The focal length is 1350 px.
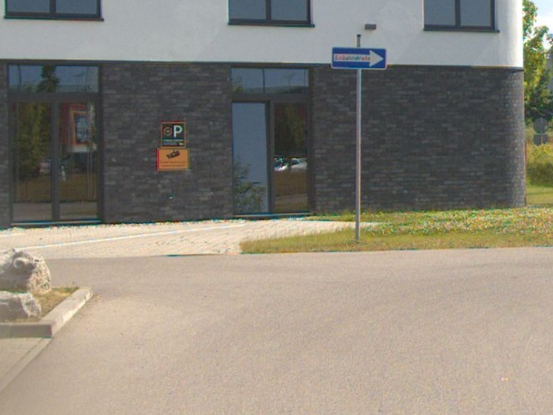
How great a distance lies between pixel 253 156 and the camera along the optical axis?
2710 centimetres

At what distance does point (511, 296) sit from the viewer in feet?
45.2

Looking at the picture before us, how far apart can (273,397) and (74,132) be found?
712 inches

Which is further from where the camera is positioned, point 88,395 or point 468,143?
point 468,143

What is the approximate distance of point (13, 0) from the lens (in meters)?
25.5

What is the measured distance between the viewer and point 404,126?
90.2 feet

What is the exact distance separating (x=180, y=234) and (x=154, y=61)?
4224mm

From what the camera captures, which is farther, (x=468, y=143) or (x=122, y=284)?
(x=468, y=143)

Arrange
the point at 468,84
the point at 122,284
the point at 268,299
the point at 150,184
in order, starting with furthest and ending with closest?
1. the point at 468,84
2. the point at 150,184
3. the point at 122,284
4. the point at 268,299

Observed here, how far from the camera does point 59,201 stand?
25616 mm

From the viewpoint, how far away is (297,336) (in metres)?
11.1

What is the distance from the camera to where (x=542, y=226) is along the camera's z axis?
70.1ft

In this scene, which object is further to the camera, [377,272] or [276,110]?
[276,110]

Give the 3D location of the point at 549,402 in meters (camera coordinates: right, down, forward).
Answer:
(1.62, 1.12, 8.01)

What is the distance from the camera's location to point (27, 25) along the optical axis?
82.6ft

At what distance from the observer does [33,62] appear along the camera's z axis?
2525 cm

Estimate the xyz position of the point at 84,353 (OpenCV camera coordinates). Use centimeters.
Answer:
(-139, 102, 1033)

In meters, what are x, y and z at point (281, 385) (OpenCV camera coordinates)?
(0.04, 1.08, 8.75)

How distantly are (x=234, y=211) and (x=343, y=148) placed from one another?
97.8 inches

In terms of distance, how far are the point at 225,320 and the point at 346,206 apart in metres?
15.2

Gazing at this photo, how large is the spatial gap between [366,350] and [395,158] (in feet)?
57.3

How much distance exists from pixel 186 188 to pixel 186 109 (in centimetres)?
143

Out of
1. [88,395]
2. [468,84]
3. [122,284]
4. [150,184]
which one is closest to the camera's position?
[88,395]
